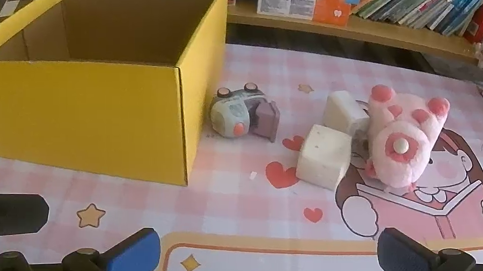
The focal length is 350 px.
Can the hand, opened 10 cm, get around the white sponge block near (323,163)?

yes

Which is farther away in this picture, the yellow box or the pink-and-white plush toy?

the pink-and-white plush toy

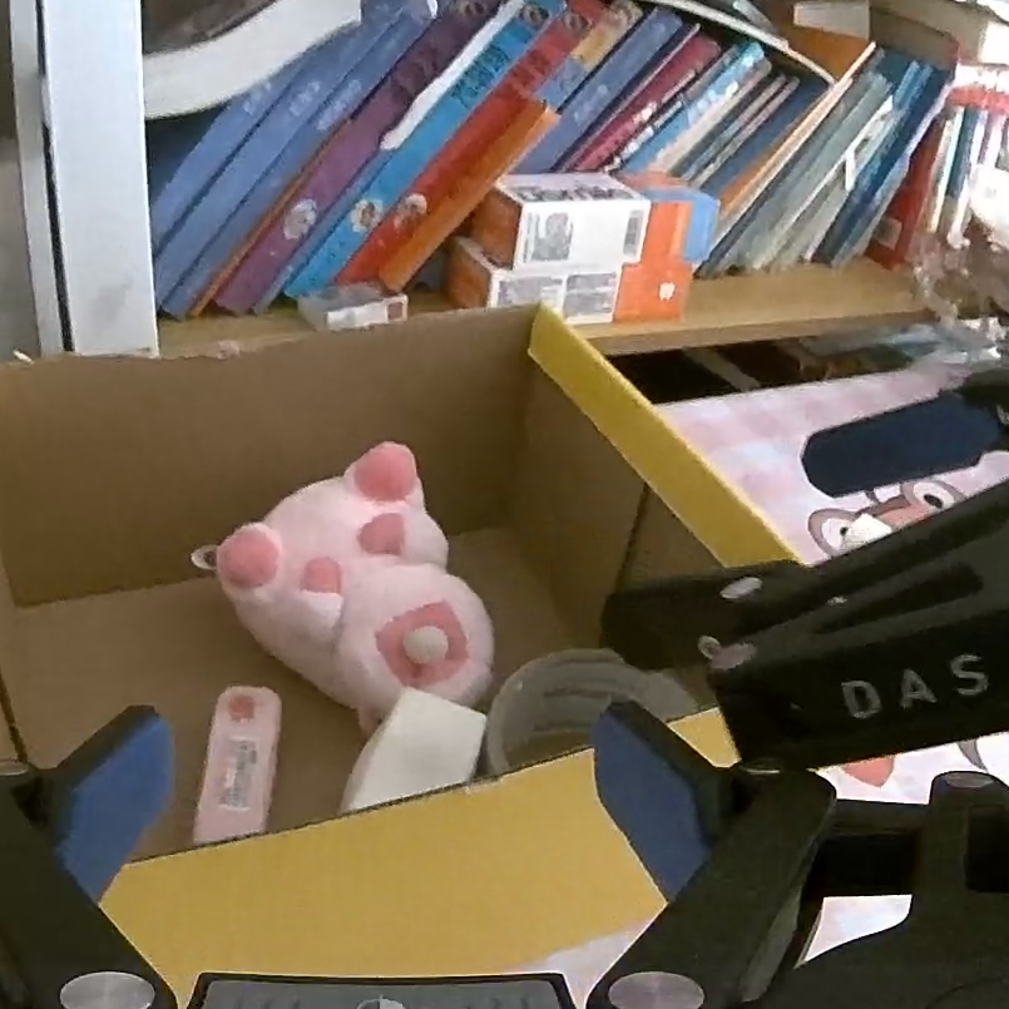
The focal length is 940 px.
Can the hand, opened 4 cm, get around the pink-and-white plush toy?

no

